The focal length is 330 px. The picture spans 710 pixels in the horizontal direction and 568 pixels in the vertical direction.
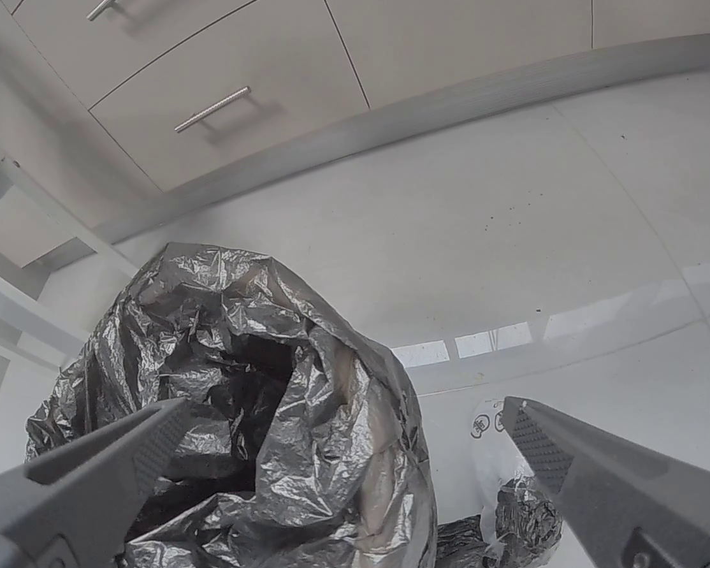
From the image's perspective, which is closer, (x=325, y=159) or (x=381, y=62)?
(x=381, y=62)

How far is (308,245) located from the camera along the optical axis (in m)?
0.530

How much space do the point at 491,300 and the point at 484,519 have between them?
23.3cm

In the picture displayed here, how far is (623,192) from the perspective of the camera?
37.2 cm

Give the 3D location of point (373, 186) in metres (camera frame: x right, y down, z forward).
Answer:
(0.032, -0.168, 0.552)

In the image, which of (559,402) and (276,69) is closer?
(559,402)

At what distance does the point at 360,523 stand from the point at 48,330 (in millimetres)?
347

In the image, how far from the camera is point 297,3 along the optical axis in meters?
0.334

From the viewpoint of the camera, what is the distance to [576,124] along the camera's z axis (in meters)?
0.460

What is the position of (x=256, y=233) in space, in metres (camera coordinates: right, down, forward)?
(-0.186, -0.092, 0.598)

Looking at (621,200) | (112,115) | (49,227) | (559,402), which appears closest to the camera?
(559,402)

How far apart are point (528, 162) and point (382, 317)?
13.11 inches

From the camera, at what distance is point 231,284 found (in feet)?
0.512

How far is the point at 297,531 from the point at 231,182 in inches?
27.54

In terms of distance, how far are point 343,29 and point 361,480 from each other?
491 millimetres

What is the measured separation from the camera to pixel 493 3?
332 mm

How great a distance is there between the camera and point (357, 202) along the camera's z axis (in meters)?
0.545

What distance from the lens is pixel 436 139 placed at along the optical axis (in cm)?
56.1

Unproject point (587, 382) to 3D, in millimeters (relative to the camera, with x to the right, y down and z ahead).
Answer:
(236, 105, 292)

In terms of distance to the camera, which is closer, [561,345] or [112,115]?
[561,345]

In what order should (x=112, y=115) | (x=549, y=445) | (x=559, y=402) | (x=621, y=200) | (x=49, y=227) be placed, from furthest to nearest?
1. (x=49, y=227)
2. (x=112, y=115)
3. (x=621, y=200)
4. (x=559, y=402)
5. (x=549, y=445)

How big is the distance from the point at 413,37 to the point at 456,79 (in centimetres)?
9.8

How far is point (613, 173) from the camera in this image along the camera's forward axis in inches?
15.41
